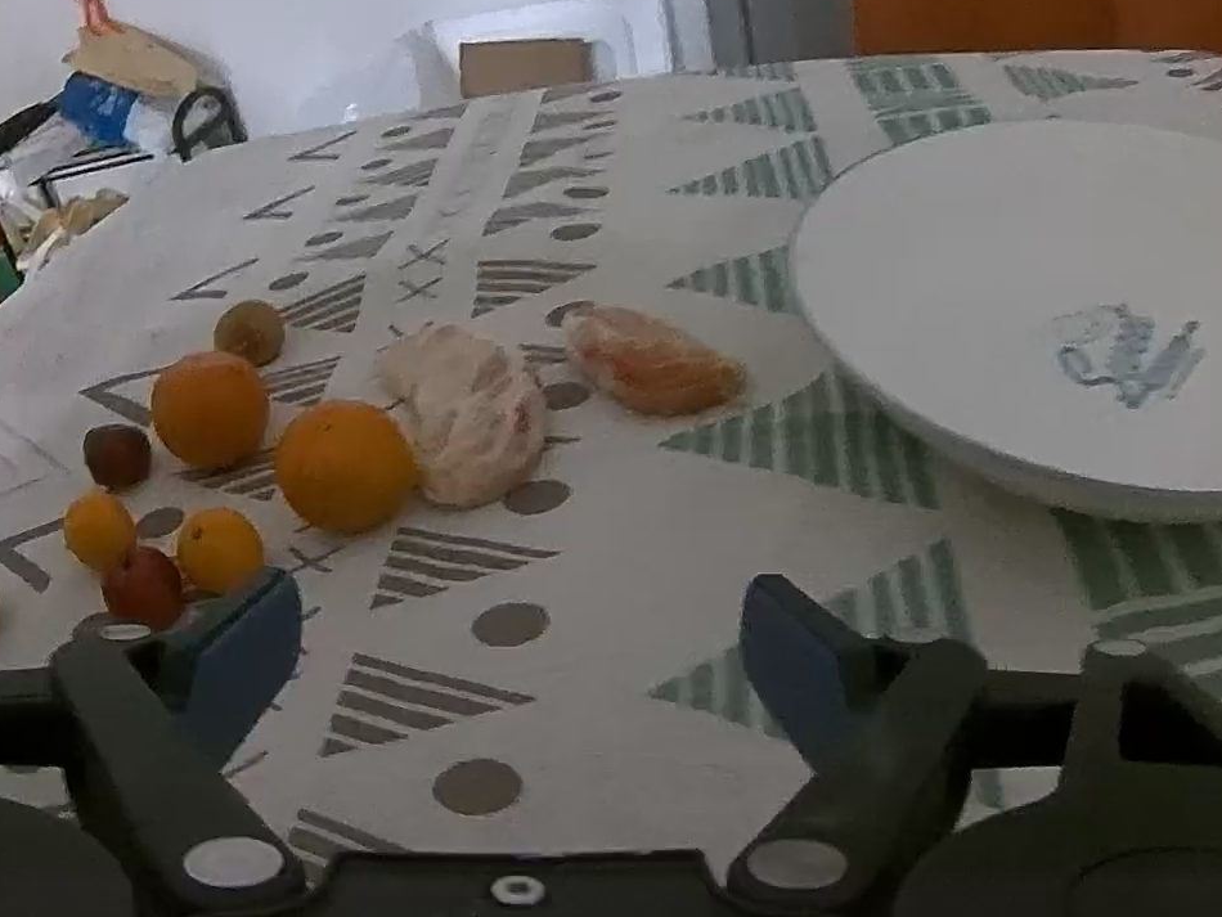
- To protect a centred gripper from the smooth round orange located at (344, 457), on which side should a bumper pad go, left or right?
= left
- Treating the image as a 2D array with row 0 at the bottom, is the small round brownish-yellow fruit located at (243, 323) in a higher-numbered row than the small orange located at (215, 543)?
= yes
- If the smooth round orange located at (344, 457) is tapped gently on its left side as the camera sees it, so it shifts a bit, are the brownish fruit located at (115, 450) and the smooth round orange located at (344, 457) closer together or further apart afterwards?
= further apart
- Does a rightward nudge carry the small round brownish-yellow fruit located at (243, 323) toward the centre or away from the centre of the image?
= toward the centre
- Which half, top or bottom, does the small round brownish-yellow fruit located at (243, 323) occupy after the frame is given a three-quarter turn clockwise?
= bottom
